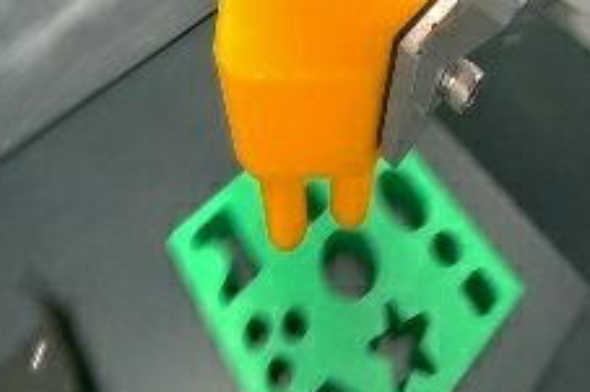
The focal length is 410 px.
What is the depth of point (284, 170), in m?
0.146
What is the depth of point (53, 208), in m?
0.435
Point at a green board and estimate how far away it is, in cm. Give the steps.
Pixel: (378, 323)
Edges: (240, 384), (458, 207)
Apparent size = sqrt((458 - 240)^2 + (384 - 207)^2) = 281 px
Real size: about 23.0 cm
Depth = focal length * real size / apparent size = 410 * 23.0 / 281 = 33.6 cm
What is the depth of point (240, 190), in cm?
39.2
